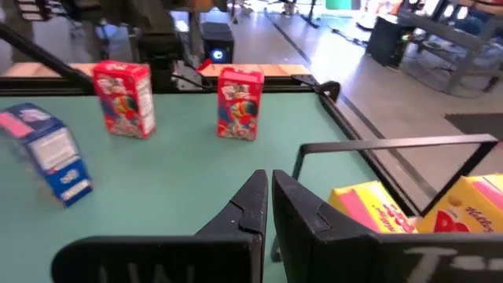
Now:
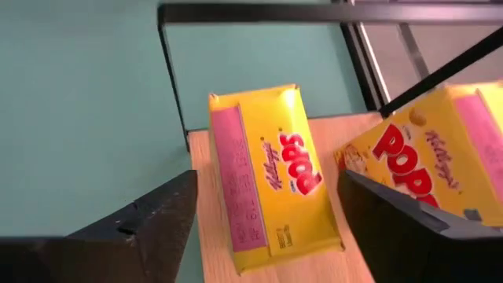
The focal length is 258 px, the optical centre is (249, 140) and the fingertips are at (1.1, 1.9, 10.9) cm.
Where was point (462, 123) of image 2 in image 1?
[486, 197]
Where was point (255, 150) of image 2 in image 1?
[372, 212]
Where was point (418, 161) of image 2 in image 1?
[470, 231]
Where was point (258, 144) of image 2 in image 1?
[372, 208]
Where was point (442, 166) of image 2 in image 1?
[488, 229]
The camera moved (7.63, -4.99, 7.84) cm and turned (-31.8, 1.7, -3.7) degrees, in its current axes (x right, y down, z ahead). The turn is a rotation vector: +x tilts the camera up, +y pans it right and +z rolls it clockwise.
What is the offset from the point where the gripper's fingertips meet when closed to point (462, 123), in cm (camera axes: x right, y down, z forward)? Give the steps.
Match in image 1: (486, 197)
Lens distortion: small
Corrected for the turn = (486, 197) rotated by (31.8, -1.7, 3.7) degrees = (477, 65)
Disparity in y = 65 - 123 = -58 px
Pixels from centre = 65 - 140 = -75 px
Depth = (focal length * move down - pixels from centre * move ahead) / disparity = (258 * (-4.99) - (-75) * 7.84) / (-58) = (-1287.42 - (-588)) / (-58) = -699.42 / (-58) = 12.1 cm
Right of the camera = (x - centre x) * depth / focal length = (462 - 249) * 12.1 / 258 = 10.0 cm
Down from the camera = (y - centre y) * depth / focal length = (123 - 140) * 12.1 / 258 = -0.8 cm
Offset = (right, down, depth) - fingertips = (10.0, -0.8, 12.1) - (1.1, 1.9, 10.9) = (8.9, -2.7, 1.2) cm
Would the fingertips close on that exact spot? no
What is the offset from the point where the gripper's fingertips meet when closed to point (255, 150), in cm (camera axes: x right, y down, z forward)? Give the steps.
Match in image 1: (372, 212)
Lens distortion: small
Corrected for the turn = (372, 212) rotated by (31.8, -1.7, 3.7) degrees = (362, 73)
Disparity in x = 362 - 255 = 107 px
Pixels from centre = 362 - 249 = 113 px
Depth = (focal length * move right - pixels from centre * move ahead) / disparity = (258 * 7.63 - 113 * 7.84) / 107 = (1968.54 - 885.92) / 107 = 1082.62 / 107 = 10.1 cm
Right of the camera = (x - centre x) * depth / focal length = (255 - 249) * 10.1 / 258 = 0.2 cm
Down from the camera = (y - centre y) * depth / focal length = (150 - 140) * 10.1 / 258 = 0.4 cm
Offset = (right, down, depth) - fingertips = (0.2, 0.4, 10.1) - (1.1, 1.9, 10.9) = (-0.9, -1.5, -0.8) cm
Would the fingertips close on that exact spot? maybe
